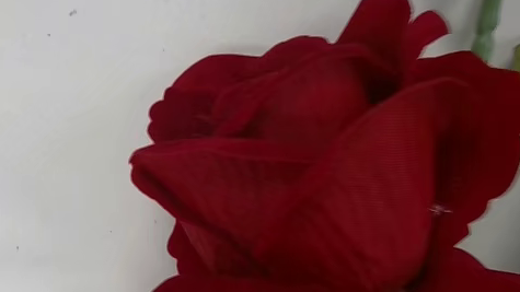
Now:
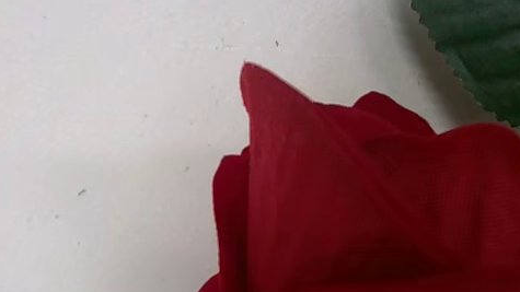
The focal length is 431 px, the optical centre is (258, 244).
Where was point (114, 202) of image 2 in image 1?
[103, 23]
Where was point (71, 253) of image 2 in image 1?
[63, 66]
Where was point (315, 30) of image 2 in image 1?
out of view
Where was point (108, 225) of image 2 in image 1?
[97, 43]
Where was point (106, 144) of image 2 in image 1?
out of view
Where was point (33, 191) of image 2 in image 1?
[30, 7]
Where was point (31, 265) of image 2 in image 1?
[26, 75]
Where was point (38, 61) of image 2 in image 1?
out of view
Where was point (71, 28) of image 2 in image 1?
out of view
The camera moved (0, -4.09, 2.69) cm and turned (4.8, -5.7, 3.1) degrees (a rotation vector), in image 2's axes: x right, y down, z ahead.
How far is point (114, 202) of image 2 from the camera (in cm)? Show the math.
Same point in image 1: (103, 23)
Lens distortion: small
Corrected for the turn = (103, 23) rotated by (-4.8, 5.7, -3.1) degrees = (145, 80)
Disparity in y = 80 - 202 = -122 px
Pixels from centre = 80 - 244 = -164 px
Depth = (focal length * move down - pixels from centre * move ahead) / disparity = (431 * (-4.09) - (-164) * 2.69) / (-122) = (-1762.79 - (-441.16)) / (-122) = -1321.63 / (-122) = 10.8 cm
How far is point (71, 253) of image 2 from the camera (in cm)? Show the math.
Same point in image 1: (63, 66)
Lens distortion: small
Corrected for the turn = (63, 66) rotated by (-4.8, 5.7, -3.1) degrees = (110, 122)
Disparity in y = 122 - 253 = -131 px
Pixels from centre = 122 - 244 = -122 px
Depth = (focal length * move down - pixels from centre * move ahead) / disparity = (431 * (-4.09) - (-122) * 2.69) / (-131) = (-1762.79 - (-328.18)) / (-131) = -1434.61 / (-131) = 11.0 cm
